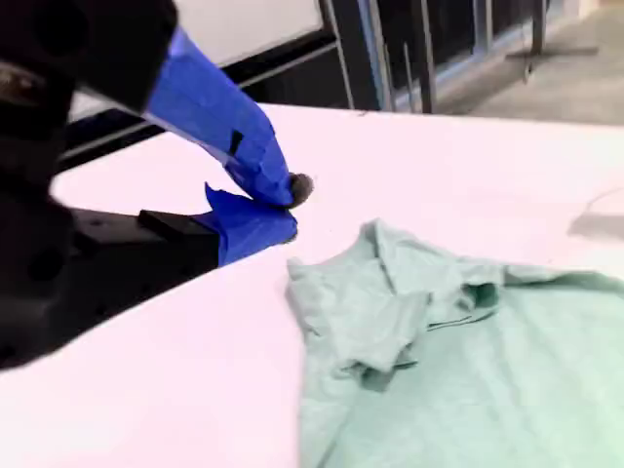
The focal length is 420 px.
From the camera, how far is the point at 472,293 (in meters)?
0.26
